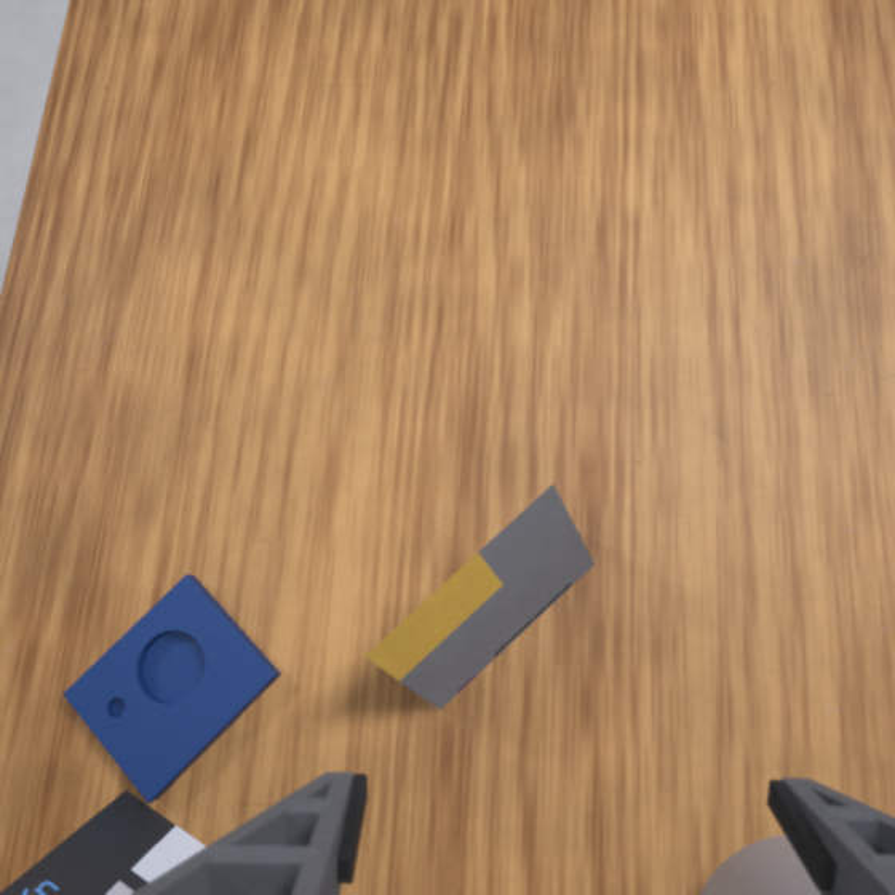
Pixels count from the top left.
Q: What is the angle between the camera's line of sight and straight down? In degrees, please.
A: 15
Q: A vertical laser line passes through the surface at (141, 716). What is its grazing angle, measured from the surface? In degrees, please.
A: 90
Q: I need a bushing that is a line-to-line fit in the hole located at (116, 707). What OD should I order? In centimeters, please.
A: 0.8
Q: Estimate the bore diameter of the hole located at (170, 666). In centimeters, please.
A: 3.0
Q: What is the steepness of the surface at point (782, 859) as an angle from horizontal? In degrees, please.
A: 87
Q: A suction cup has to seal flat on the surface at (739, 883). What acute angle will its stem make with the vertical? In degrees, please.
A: 87
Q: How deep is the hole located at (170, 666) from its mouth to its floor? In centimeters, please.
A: 0.6
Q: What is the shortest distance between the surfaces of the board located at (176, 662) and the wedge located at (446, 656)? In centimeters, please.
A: 4.8
